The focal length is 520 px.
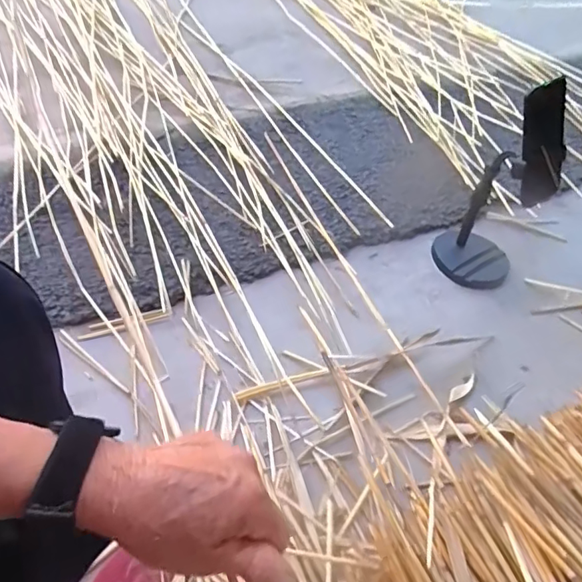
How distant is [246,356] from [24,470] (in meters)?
0.505

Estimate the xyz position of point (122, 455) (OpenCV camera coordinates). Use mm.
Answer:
(-87, 85, 273)

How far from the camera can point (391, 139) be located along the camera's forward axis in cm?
111.4

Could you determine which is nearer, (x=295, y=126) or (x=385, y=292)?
(x=385, y=292)

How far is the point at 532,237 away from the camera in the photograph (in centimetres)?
98.3

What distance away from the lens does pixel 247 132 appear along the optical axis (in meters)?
1.096

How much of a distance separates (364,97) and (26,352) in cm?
104.6

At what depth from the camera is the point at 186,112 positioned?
109.2 centimetres

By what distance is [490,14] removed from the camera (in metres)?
1.579

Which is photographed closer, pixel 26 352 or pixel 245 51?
pixel 26 352

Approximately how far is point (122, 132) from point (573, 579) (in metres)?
0.975

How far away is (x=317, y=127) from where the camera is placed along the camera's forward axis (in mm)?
1087

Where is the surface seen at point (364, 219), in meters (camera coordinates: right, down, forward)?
(0.135, -0.131, 0.961)

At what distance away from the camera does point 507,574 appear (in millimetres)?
472

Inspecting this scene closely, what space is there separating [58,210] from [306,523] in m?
0.650

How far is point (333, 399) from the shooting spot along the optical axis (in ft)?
2.355

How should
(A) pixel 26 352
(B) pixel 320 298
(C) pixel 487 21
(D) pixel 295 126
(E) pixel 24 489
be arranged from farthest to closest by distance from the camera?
(C) pixel 487 21, (D) pixel 295 126, (B) pixel 320 298, (A) pixel 26 352, (E) pixel 24 489

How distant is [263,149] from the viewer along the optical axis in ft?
3.445

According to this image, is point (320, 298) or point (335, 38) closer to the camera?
point (320, 298)

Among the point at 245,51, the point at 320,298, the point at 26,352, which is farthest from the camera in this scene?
the point at 245,51

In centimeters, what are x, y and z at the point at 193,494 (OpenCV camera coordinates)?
(-4.9, 10.2, 26.8)

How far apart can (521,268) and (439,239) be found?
5.73 inches

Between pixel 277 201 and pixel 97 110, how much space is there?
17.32 inches
